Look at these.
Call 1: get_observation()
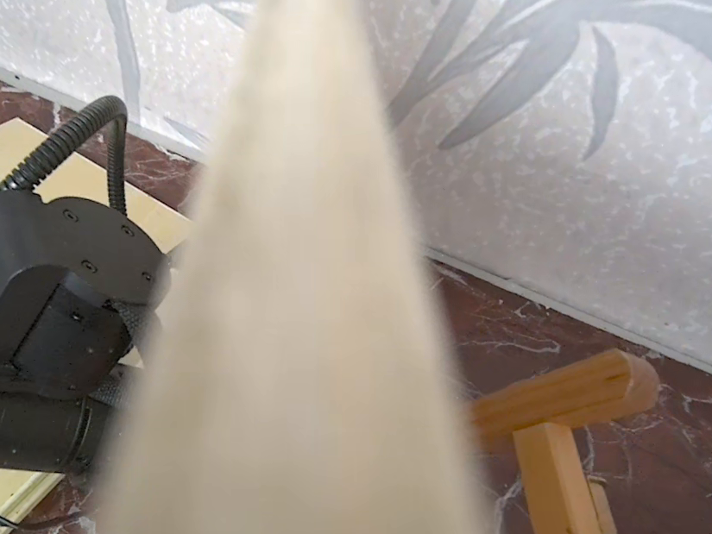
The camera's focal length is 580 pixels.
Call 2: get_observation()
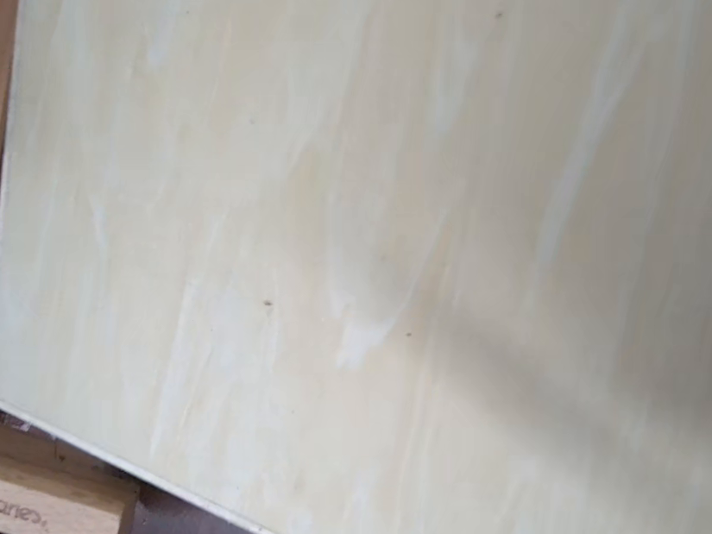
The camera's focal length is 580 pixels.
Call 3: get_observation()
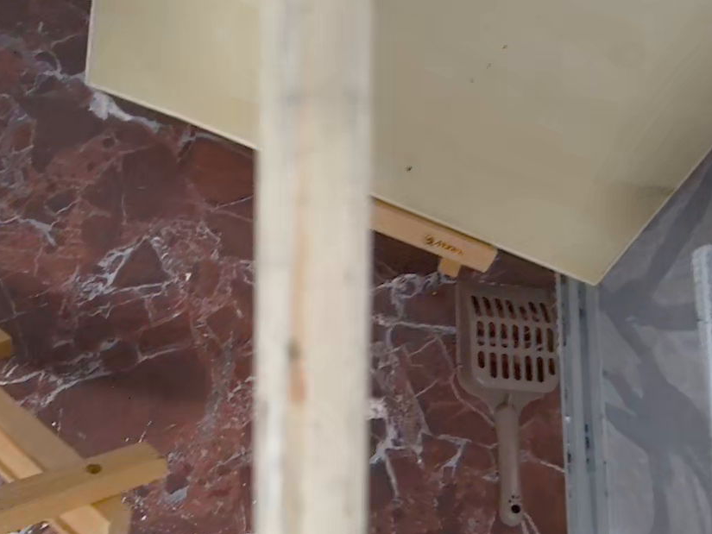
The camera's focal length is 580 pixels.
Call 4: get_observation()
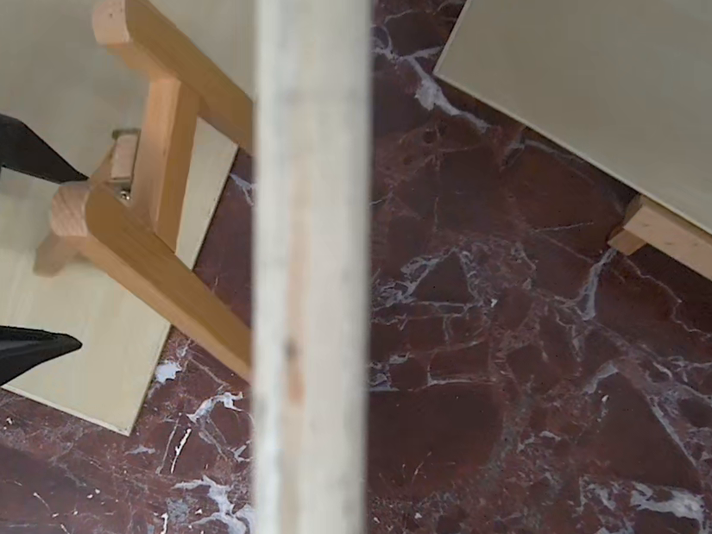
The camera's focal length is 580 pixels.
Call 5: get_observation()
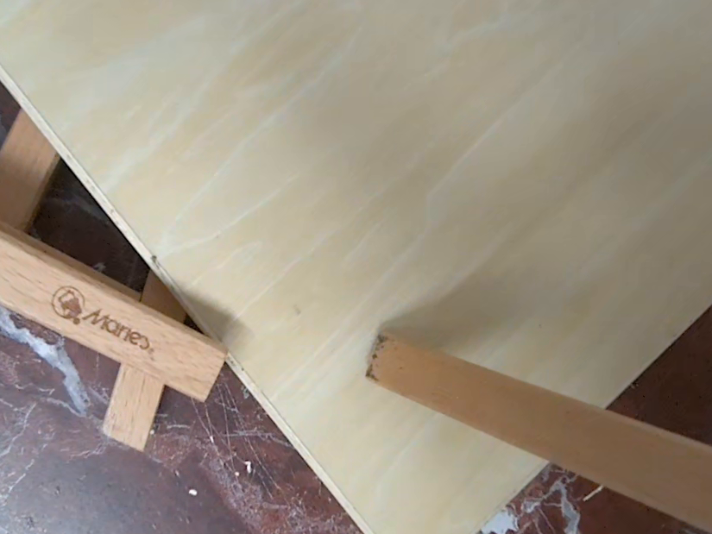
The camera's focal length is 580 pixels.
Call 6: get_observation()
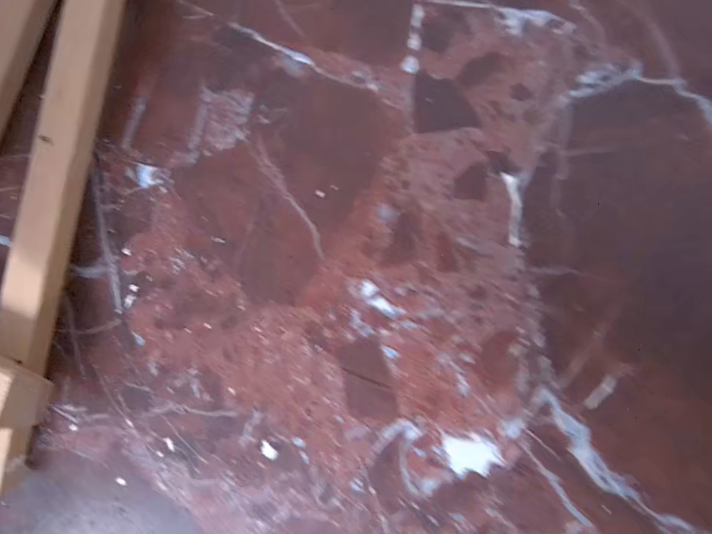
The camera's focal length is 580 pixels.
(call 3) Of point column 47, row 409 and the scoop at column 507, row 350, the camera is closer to point column 47, row 409.
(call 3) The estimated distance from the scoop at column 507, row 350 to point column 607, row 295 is 16.9 centimetres.
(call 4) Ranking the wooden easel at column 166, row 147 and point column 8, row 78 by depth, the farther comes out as point column 8, row 78.
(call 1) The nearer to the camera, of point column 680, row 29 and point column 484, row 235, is point column 680, row 29.
